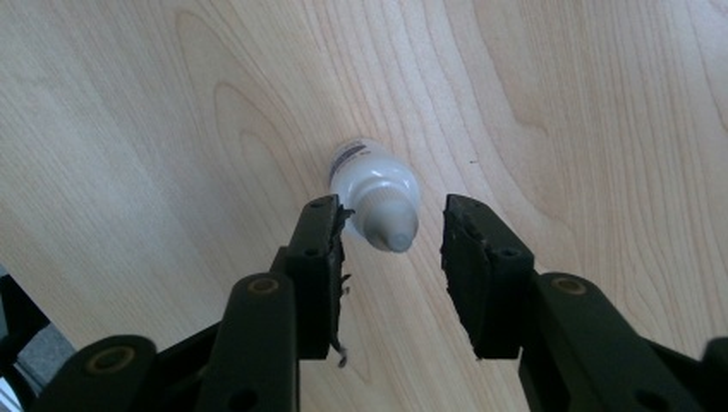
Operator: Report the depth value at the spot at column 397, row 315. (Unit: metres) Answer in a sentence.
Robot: The range from the camera to the spot at column 397, row 315 is 0.198 metres.
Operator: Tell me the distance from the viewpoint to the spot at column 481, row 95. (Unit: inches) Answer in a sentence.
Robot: Seen from the camera, the spot at column 481, row 95 lies at a depth of 6.6 inches.
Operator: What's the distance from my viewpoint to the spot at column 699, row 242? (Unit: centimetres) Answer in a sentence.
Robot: The spot at column 699, row 242 lies at roughly 20.7 centimetres from the camera.
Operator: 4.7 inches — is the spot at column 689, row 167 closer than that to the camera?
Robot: no
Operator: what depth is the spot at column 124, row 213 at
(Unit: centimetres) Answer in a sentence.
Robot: The spot at column 124, row 213 has a depth from the camera of 16.5 centimetres.
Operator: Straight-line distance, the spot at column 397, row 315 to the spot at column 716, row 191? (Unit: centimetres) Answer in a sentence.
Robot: The distance from the spot at column 397, row 315 to the spot at column 716, row 191 is 18.3 centimetres.
